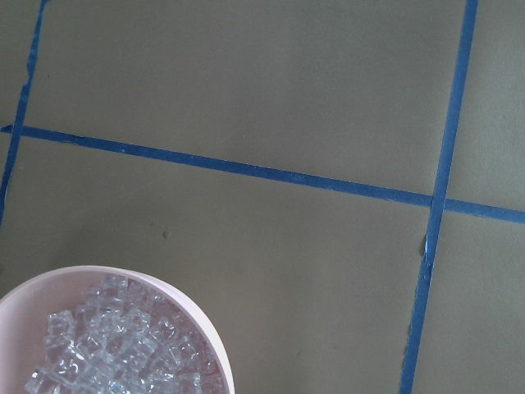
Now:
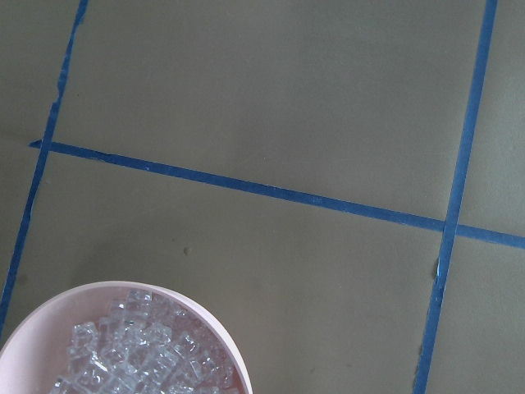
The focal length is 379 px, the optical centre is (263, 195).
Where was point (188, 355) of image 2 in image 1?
[167, 341]
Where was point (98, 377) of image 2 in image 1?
[75, 367]
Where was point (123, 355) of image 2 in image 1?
[100, 342]
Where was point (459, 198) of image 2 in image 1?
[447, 171]
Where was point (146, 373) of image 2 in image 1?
[124, 361]
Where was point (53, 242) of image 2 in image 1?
[29, 230]
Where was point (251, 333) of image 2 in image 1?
[234, 317]
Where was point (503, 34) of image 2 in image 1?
out of view
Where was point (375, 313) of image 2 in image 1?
[361, 293]
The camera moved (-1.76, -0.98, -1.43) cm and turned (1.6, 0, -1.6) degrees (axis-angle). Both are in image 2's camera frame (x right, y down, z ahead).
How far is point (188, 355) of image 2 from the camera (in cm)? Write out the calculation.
Match in image 1: (167, 341)
Lens distortion: small
Corrected for the turn = (167, 341) rotated by (-1.6, 0, 1.6) degrees = (162, 351)
Parallax in x = 162 - 188 = -26 px
Pixels from centre = 162 - 263 = -101 px
Depth = (focal length * move right - pixels from centre * move ahead) / parallax = (379 * (-1.76) - (-101) * (-1.43)) / (-26) = (-667.04 - 144.43) / (-26) = -811.47 / (-26) = 31.2 cm
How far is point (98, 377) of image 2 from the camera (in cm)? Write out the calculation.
Match in image 1: (75, 367)
Lens distortion: small
Corrected for the turn = (75, 367) rotated by (-1.6, 0, 1.6) degrees = (68, 375)
Parallax in x = 68 - 98 = -30 px
Pixels from centre = 68 - 263 = -195 px
Depth = (focal length * move right - pixels from centre * move ahead) / parallax = (379 * (-1.76) - (-195) * (-1.43)) / (-30) = (-667.04 - 278.85) / (-30) = -945.89 / (-30) = 31.5 cm
